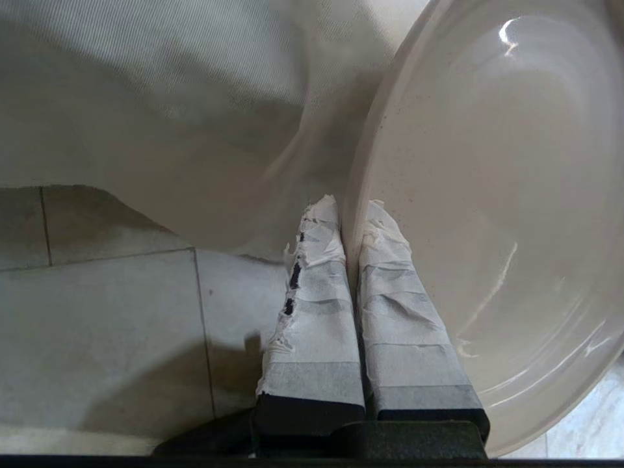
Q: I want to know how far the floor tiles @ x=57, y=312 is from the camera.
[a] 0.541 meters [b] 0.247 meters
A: [a] 0.541 meters
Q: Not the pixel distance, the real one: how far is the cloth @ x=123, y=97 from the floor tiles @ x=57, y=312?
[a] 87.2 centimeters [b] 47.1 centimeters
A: [b] 47.1 centimeters
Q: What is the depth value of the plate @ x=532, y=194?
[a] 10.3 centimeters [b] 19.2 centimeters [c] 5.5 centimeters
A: [b] 19.2 centimeters
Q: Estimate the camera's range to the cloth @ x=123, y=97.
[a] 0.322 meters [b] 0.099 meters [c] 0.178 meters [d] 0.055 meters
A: [c] 0.178 meters
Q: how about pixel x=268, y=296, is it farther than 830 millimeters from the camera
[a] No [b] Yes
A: [a] No
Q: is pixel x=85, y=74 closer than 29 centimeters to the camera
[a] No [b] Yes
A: [b] Yes
